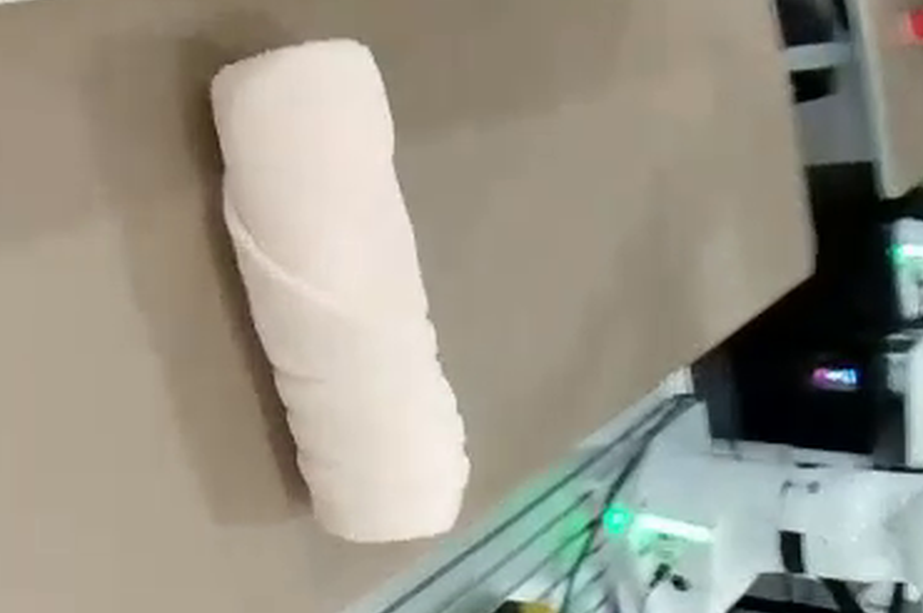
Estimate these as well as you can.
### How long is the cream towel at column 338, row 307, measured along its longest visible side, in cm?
about 21.2 cm

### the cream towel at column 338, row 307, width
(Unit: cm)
about 7.3 cm

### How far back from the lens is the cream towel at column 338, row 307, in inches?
about 14.1 in

